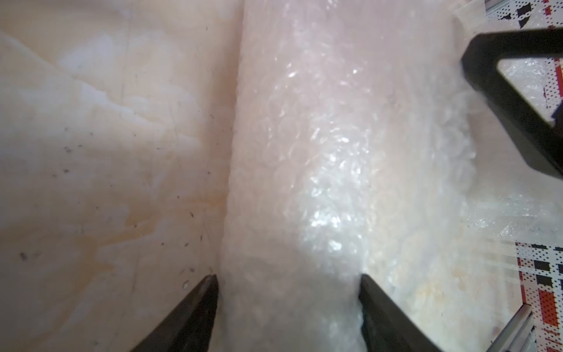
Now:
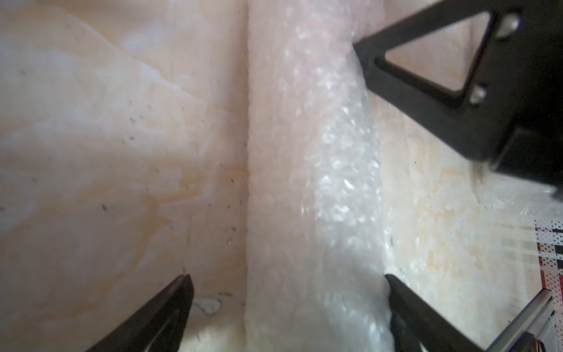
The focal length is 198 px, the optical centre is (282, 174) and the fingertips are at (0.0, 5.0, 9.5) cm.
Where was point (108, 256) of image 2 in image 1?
[26, 314]
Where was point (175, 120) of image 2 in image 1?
[123, 148]
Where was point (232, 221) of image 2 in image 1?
[190, 260]
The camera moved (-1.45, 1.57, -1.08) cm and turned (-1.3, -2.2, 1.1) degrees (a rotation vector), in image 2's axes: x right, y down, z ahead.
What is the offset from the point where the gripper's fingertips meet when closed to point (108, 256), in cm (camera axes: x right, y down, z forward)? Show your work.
In image 1: (26, 314)
Lens distortion: small
Without the rotation = (26, 314) rotated by (1.3, 2.2, -1.1) degrees = (51, 306)
Shift in x = 51 - 108 = -57 px
Pixels from centre = 51 - 282 = -231 px
Depth = (focal length * move right - pixels from centre * move ahead) / shift = (198 * (-1.45) - (-231) * (-1.08)) / (-57) = (-287.1 - 249.48) / (-57) = -536.58 / (-57) = 9.4 cm
Right of the camera ~ -8.3 cm
Down from the camera ~ 3.7 cm
Offset = (right, down, depth) - fingertips = (-8.3, 3.7, 9.4) - (0.0, 5.0, 9.5) = (-8.3, -1.3, -0.1) cm
Is that point where the fingertips would close? no
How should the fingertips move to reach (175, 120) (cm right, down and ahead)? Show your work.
In image 1: (123, 148)
Lens distortion: small
Without the rotation = (123, 148) rotated by (1.3, 2.2, -1.1) degrees = (134, 147)
Shift in x = 134 - 175 = -41 px
Pixels from centre = 134 - 282 = -148 px
Depth = (focal length * move right - pixels from centre * move ahead) / shift = (198 * (-1.45) - (-148) * (-1.08)) / (-41) = (-287.1 - 159.84) / (-41) = -446.94 / (-41) = 10.9 cm
Right of the camera ~ -6.0 cm
Down from the camera ~ -2.8 cm
Offset = (right, down, depth) - fingertips = (-6.0, -2.8, 10.9) - (0.0, 5.0, 9.5) = (-6.0, -7.8, 1.4) cm
Is that point where the fingertips would close? no
